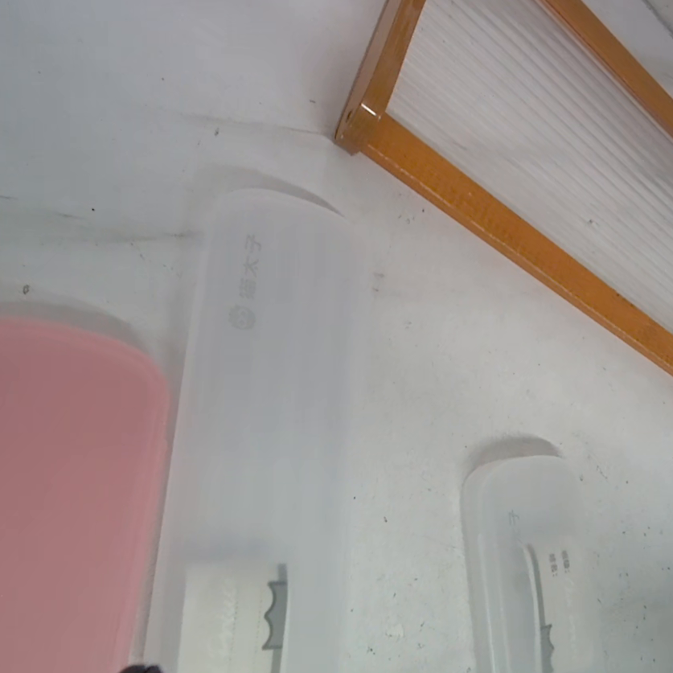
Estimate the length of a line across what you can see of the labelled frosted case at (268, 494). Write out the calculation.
Real span ≈ 7.5 cm
Edges: (168, 483), (344, 504)
Span in pixels = √((344 − 168)² + (504 − 483)²) = 177 px
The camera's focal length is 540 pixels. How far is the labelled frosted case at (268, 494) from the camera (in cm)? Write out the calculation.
Depth = focal length × real span ÷ span in pixels = 540 × 7.5 ÷ 177 = 22.9 cm
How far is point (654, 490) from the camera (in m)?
0.365
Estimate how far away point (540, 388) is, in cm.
32.0
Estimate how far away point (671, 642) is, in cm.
35.6
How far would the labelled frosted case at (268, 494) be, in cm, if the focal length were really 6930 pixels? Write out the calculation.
Depth = focal length × real span ÷ span in pixels = 6930 × 7.5 ÷ 177 = 293.6 cm
